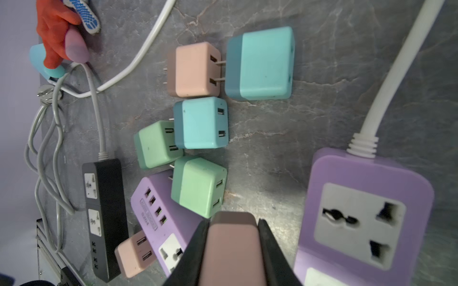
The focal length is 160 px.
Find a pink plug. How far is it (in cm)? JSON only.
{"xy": [77, 52], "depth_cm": 23.2}
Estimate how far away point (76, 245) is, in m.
0.356
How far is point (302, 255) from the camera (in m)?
0.098
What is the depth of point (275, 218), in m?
0.135
